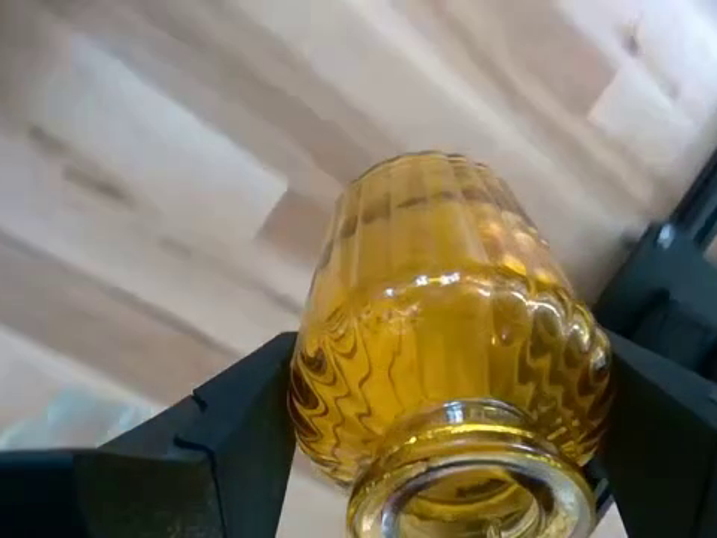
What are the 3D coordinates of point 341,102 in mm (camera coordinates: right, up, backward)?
(-8, 84, -246)

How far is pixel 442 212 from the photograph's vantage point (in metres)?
0.092

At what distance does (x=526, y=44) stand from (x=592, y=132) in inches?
2.54

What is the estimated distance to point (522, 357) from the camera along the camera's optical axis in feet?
0.239

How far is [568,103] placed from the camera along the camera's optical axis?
269 mm

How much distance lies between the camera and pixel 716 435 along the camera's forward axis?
58 millimetres

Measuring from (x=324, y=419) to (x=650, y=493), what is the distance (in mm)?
52

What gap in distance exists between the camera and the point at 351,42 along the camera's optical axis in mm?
241

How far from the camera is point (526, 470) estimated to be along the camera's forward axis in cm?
7.0

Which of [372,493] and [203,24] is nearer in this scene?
[372,493]

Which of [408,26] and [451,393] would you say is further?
[408,26]

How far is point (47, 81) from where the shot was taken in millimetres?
222

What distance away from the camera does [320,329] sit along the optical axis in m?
0.080

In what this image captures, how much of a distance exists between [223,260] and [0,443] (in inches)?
5.43

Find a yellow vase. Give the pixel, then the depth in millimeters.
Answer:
[450, 344], 72 millimeters

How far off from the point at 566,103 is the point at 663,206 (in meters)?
0.096

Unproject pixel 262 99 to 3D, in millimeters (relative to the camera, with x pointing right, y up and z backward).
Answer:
(-46, 82, -239)

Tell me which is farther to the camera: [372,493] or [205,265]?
[205,265]
